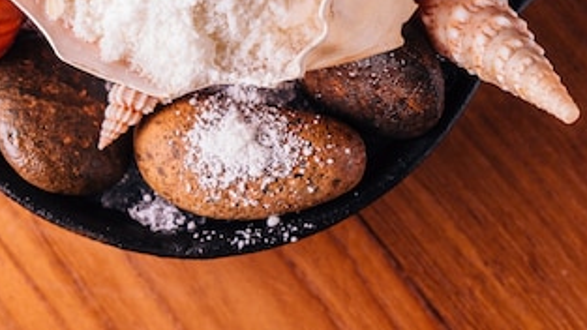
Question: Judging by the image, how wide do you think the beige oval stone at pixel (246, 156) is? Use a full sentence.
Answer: The real-world width of the beige oval stone at pixel (246, 156) is close to 3.8 cm.

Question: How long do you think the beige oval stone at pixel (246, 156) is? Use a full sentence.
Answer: Taking its longest dimension, the beige oval stone at pixel (246, 156) measures about 6.9 cm.

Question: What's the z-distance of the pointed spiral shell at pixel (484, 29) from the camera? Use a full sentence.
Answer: The scene depth at the pointed spiral shell at pixel (484, 29) is 52.5 cm.

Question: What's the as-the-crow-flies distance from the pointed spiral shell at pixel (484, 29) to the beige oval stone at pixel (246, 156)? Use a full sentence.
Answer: The 3D distance between the pointed spiral shell at pixel (484, 29) and the beige oval stone at pixel (246, 156) comes to 8.1 cm.

